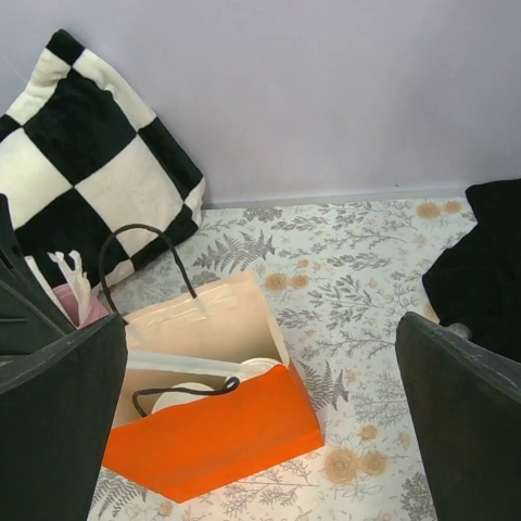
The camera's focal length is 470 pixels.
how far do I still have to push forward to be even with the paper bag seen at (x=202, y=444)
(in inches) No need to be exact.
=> About 4 inches, forward only.
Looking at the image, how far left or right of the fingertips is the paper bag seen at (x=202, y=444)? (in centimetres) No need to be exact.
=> From here, 6 centimetres left.
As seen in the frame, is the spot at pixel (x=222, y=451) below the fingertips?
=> Yes.
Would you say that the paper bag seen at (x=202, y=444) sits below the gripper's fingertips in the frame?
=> Yes.
